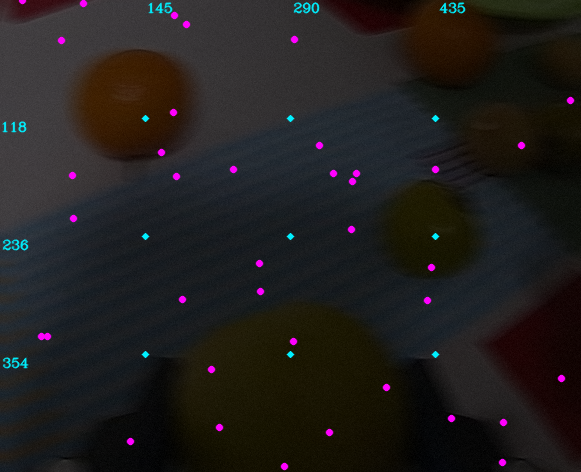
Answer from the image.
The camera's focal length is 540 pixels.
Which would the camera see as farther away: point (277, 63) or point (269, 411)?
point (277, 63)
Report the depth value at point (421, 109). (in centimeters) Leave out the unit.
21.3
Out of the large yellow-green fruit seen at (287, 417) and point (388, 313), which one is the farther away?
point (388, 313)
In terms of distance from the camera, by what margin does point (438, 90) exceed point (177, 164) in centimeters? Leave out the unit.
3.9
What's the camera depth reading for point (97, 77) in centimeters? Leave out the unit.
16.0
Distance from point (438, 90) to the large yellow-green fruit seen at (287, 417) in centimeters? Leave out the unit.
17.8
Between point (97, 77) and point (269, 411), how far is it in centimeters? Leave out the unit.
12.3
